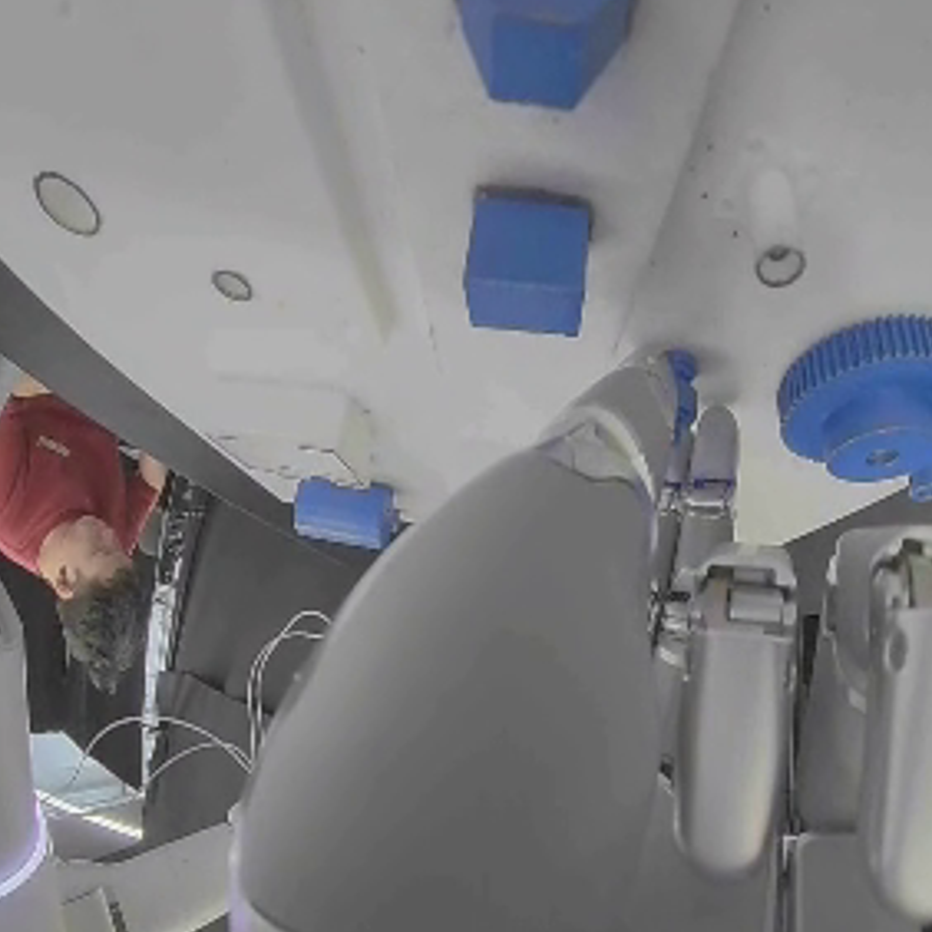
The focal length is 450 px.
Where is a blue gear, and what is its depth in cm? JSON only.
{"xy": [874, 401], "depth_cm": 9.9}
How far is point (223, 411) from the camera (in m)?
0.162
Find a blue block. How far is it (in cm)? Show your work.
Pixel: (527, 252)
Endpoints: (467, 258), (586, 269)
Apparent size = √((586 - 467)² + (269 - 258)²) = 120 px
Actual size ≈ 2.1 cm
Distance = focal length × actual size / apparent size = 450 × 2.1 / 120 = 7.9 cm
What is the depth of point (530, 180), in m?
0.073
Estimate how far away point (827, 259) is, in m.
0.084
